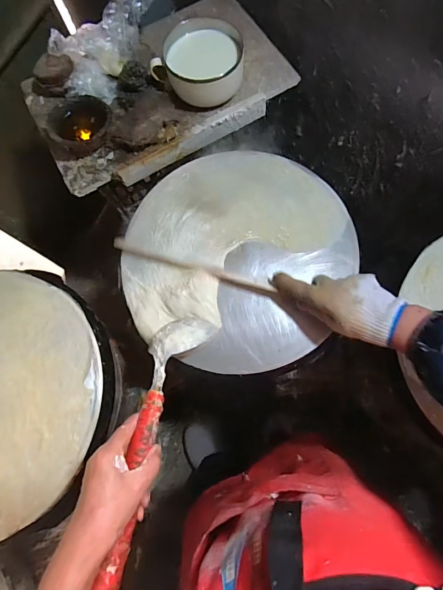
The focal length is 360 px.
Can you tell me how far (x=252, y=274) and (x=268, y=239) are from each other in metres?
0.068

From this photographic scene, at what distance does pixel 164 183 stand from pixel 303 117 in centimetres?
53.6

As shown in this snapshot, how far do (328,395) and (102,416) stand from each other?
2.993ft

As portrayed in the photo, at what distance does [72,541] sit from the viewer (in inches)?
13.93

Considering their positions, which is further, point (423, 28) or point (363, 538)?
point (423, 28)

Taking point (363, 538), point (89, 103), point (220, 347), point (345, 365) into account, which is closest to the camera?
point (363, 538)

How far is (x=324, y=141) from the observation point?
0.971 meters

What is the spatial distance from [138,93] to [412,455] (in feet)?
4.708

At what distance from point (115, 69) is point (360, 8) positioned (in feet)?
1.585

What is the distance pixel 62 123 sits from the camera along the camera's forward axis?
67.4 cm

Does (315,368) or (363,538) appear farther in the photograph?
(315,368)

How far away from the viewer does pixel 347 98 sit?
790 millimetres

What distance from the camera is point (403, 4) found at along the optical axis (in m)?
0.565

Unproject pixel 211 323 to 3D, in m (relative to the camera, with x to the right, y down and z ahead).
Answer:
(-0.013, 0.040, 0.527)

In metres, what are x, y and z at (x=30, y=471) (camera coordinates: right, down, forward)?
(-0.266, 0.244, 0.521)

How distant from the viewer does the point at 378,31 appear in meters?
0.623

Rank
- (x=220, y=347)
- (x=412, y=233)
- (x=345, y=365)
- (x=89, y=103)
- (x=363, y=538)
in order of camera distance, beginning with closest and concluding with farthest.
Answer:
(x=363, y=538) → (x=220, y=347) → (x=89, y=103) → (x=345, y=365) → (x=412, y=233)

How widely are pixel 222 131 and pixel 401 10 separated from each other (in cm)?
36.8

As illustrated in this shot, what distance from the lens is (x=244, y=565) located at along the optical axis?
1.327ft

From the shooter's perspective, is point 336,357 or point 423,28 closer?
point 423,28

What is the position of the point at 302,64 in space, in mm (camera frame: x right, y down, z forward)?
(190, -544, 797)

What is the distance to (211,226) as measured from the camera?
1.961 feet

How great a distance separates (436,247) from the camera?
571mm
